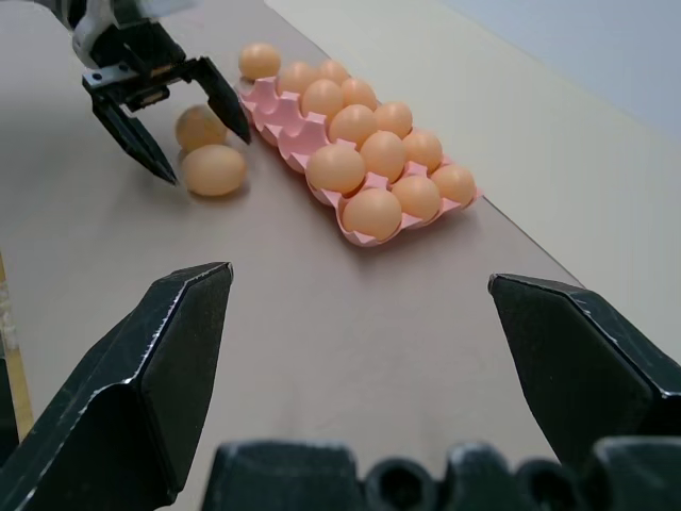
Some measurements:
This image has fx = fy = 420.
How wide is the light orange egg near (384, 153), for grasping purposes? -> roughly 0.037 m
